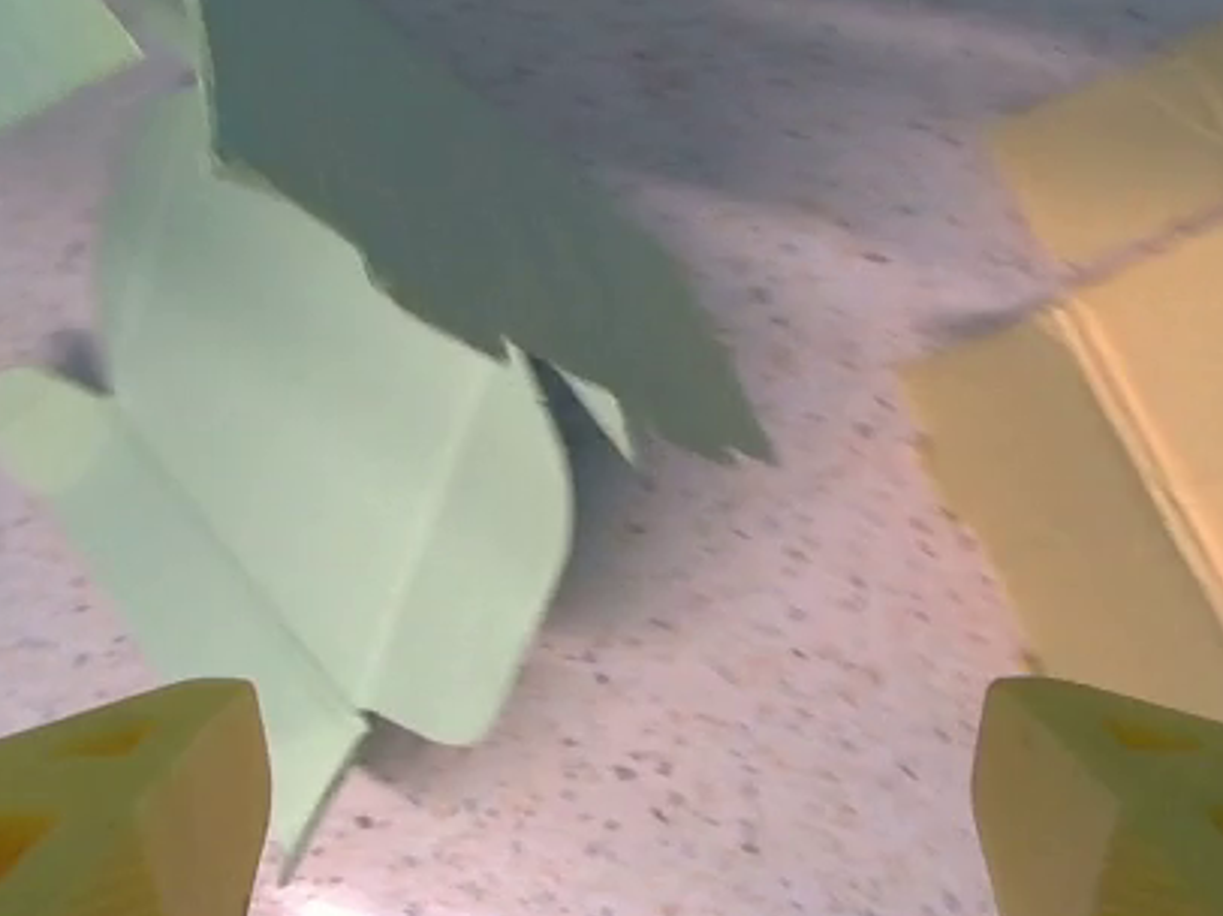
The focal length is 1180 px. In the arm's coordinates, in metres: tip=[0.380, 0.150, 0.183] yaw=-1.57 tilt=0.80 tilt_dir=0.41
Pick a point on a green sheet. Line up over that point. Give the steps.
Green sheet: at (341, 471)
Spot straight below the gripper: (921, 655)
Offset right in the picture ≈ -0.146 m
Offset up in the picture ≈ 0.045 m
Picture right, in the arm's axes = (cos(yaw), sin(yaw)) = (cos(-1.57), sin(-1.57)) = (0.001, -1.000)
Picture up, in the arm's axes = (-sin(yaw), cos(yaw)) = (1.000, 0.001)
Move = offset right × picture right + offset up × picture up = -0.146 × (0.001, -1.000) + 0.045 × (1.000, 0.001) = (0.045, 0.146) m
New position = tip + move = (0.380, 0.150) + (0.045, 0.146) = (0.425, 0.296) m
Length of the move = √(0.045² + 0.146²) = 0.153 m
Lined up before moving (within 0.02 m)? 0.153 ≥ 0.02, so no
